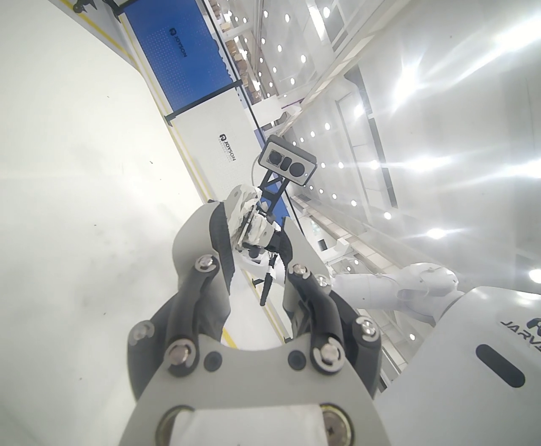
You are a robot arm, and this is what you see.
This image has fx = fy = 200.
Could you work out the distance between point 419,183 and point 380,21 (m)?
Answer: That's roughly 3.111 m.
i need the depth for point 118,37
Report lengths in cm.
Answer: 232.1 cm, roughly.
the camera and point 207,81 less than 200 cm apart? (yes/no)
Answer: No
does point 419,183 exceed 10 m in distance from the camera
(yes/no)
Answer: No
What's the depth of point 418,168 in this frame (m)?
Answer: Around 4.074 m.
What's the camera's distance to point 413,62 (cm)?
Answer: It's roughly 330.8 cm from the lens.
